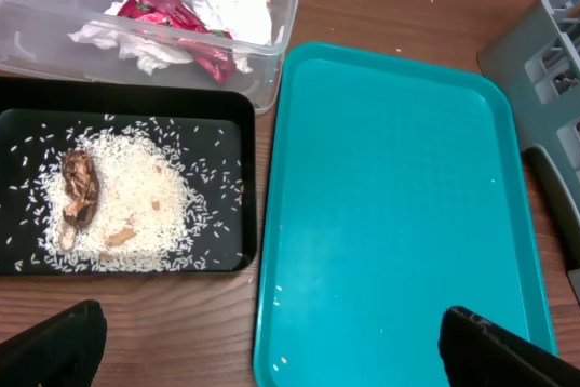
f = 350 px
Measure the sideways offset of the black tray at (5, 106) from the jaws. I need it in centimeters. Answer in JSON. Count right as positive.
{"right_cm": -27.1}
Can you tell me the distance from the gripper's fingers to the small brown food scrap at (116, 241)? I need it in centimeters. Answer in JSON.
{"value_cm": 27.2}
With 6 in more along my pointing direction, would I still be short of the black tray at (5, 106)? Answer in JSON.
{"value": true}
